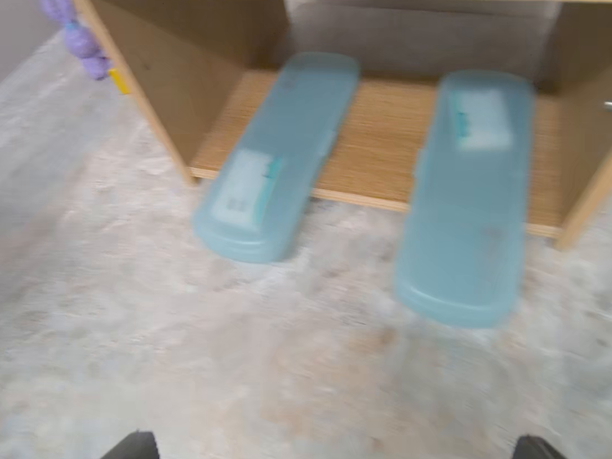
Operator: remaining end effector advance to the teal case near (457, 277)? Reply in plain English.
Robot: About 136 millimeters along the axis.
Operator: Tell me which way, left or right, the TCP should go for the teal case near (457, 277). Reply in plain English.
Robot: Right, no doubt.
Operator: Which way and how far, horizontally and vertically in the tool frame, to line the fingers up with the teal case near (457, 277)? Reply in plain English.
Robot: The gripper should go 75 millimeters to the right and 40 millimeters down.
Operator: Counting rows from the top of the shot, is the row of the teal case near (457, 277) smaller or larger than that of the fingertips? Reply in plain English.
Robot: The row number is smaller for the teal case near (457, 277).
